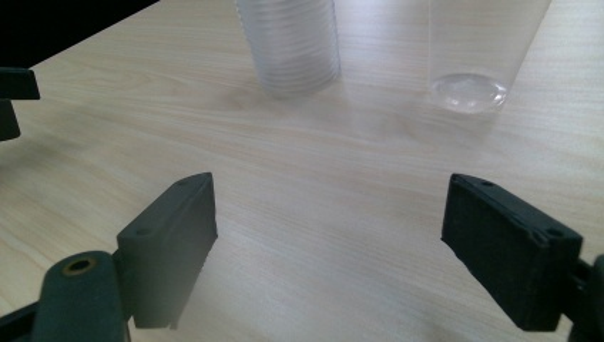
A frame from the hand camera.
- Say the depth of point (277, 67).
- 22.6 cm.
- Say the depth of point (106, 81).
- 33.2 cm.
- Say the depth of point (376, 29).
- 30.2 cm.
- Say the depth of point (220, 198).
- 18.0 cm.
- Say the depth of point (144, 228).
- 6.7 cm.
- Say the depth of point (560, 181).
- 14.7 cm.
